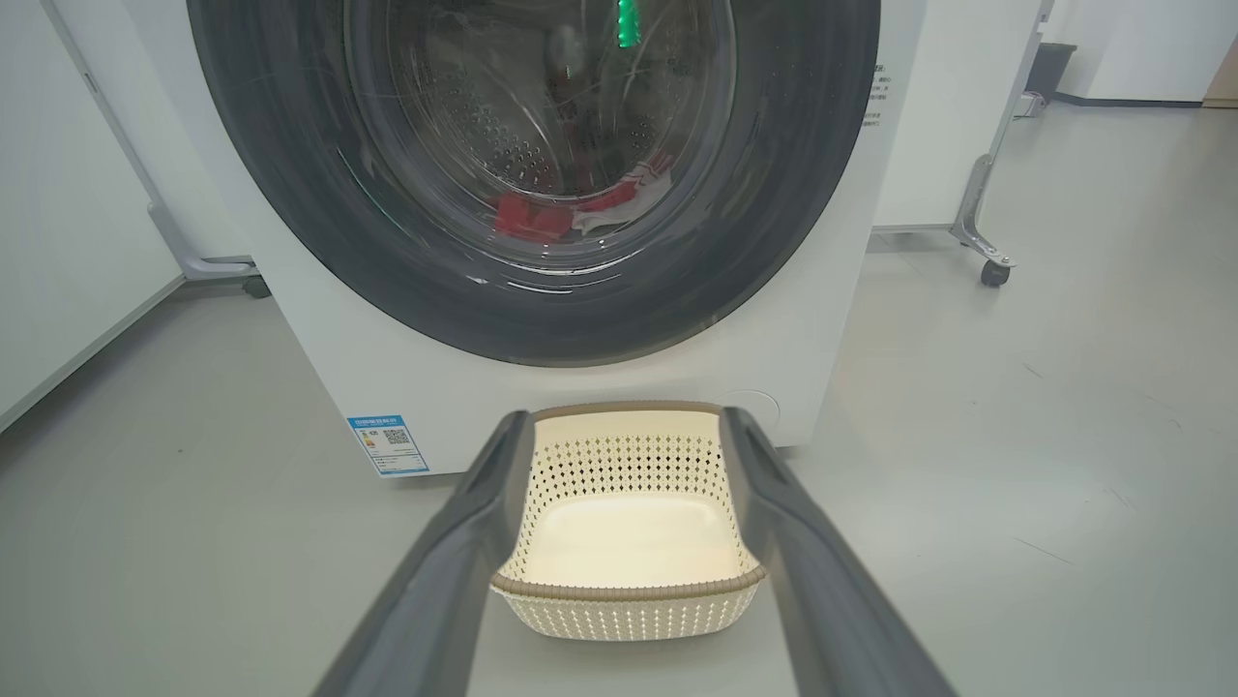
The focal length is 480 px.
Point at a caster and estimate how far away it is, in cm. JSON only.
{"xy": [994, 274], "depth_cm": 99.3}
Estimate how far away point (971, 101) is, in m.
0.902
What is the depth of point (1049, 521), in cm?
55.8
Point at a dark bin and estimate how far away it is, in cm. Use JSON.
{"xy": [1050, 61], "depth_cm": 220.3}
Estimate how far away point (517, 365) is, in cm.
50.5
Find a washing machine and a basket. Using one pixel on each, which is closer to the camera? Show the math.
Washing machine: at (547, 187), depth ≈ 45.6 cm
Basket: at (630, 569), depth ≈ 52.9 cm
Compare the depths: 45.6 < 52.9
Closer to the camera: washing machine
